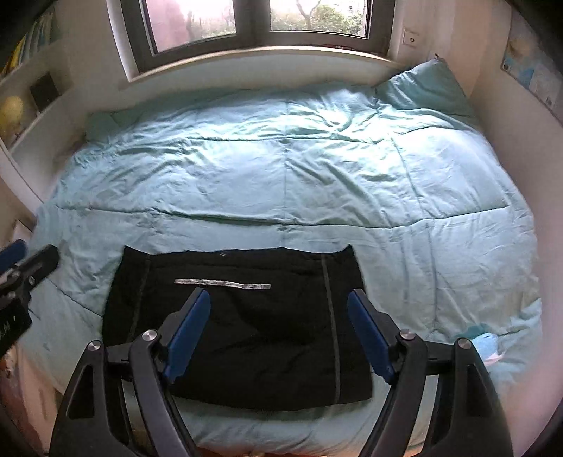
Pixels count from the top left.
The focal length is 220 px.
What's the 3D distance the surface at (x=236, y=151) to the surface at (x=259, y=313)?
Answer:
About 50.6 cm, straight-line.
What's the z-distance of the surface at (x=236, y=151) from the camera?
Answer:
Around 63.8 cm.
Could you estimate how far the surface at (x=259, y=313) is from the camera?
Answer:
Looks like 32.9 cm.
